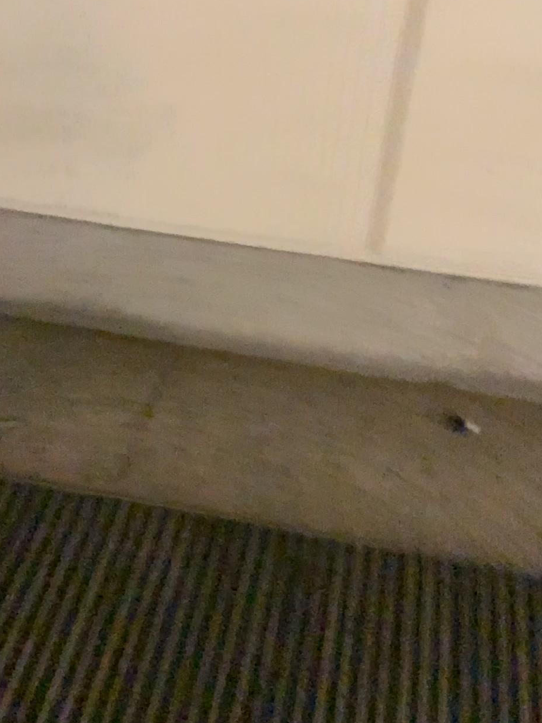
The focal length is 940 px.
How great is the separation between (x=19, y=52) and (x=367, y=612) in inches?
46.7

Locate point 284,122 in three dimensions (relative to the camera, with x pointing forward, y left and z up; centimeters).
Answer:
(177, -2, 44)

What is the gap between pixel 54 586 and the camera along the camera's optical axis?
1.61 m

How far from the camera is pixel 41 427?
1901 mm

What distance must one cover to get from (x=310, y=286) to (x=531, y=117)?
1.82 ft

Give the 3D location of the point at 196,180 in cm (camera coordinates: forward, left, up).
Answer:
(187, 15, 36)

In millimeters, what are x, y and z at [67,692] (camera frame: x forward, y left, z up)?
(1458, 316, -513)

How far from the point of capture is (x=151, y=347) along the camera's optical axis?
2.12 m

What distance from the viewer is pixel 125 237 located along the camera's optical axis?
6.48 feet

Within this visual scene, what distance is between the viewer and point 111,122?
5.93ft

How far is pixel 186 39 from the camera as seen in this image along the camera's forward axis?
168 centimetres

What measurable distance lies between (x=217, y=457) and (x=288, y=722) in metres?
0.57

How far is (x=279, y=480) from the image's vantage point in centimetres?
183

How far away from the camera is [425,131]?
1739 mm

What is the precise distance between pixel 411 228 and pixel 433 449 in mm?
447

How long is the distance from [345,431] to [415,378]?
24 centimetres

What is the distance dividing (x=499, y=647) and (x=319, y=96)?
3.33 ft

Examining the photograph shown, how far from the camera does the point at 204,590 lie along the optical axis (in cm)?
163
